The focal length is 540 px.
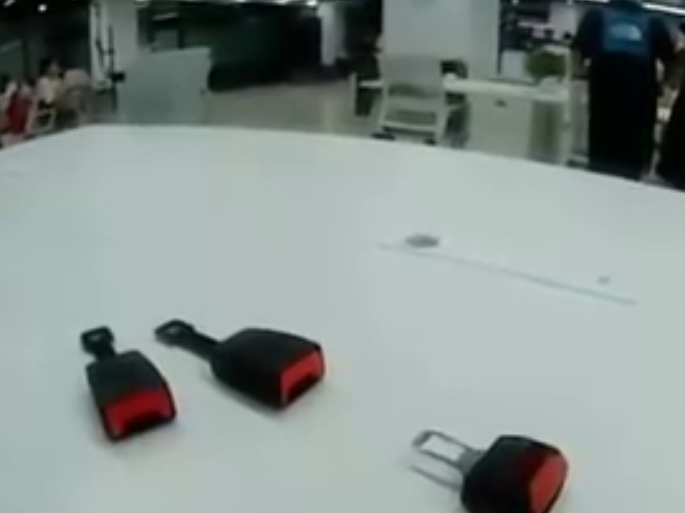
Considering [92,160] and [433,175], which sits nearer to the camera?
[433,175]

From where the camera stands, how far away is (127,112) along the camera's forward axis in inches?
70.09

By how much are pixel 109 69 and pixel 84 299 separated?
5994 mm

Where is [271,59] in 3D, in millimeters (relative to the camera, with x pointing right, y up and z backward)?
(-830, 2327, -5970)

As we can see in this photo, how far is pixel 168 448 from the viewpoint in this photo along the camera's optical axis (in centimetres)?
29.9

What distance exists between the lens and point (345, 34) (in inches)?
223.63

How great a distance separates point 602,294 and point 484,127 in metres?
2.733

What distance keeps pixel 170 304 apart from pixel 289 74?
5.864 meters

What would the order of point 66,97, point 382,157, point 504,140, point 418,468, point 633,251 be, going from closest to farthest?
1. point 418,468
2. point 633,251
3. point 382,157
4. point 504,140
5. point 66,97

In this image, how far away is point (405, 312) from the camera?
18.41 inches

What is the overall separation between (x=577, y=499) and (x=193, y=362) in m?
0.285

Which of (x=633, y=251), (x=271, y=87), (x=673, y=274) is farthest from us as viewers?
(x=271, y=87)

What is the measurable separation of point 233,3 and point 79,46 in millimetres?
1981

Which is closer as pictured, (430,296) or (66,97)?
(430,296)

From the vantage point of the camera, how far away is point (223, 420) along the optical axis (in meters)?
0.327

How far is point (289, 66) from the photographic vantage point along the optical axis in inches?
235.14

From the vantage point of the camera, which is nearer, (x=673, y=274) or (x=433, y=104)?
(x=673, y=274)

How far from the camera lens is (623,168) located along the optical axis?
8.323 ft

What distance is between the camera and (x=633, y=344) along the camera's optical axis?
16.03 inches

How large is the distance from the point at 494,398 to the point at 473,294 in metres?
0.169

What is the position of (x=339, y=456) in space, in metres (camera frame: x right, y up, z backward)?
(-0.002, -0.116, -0.297)

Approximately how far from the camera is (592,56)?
250.9 cm

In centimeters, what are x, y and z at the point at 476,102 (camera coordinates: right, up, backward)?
(78.3, 92.8, -302.7)
